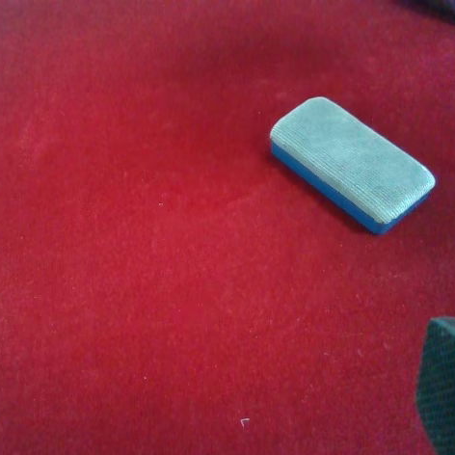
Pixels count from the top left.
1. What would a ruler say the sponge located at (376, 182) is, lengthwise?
0.111 m
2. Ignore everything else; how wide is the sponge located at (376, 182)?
0.056 m
